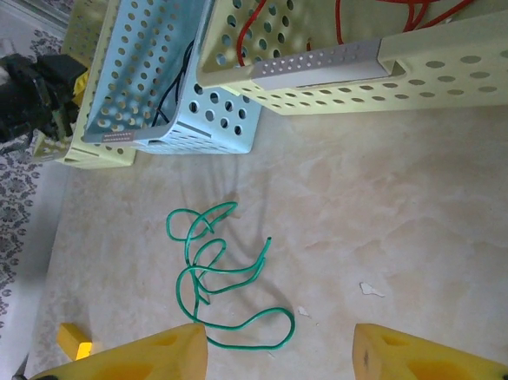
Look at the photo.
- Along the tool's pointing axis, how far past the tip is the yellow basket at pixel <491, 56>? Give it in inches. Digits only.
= 3.1
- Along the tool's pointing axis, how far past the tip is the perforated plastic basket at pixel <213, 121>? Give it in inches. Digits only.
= 8.2
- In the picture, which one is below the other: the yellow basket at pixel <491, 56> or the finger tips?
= the finger tips
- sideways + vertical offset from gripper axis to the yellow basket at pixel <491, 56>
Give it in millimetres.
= right 85 and up 70
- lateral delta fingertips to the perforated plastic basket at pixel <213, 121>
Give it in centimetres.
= left 5.1
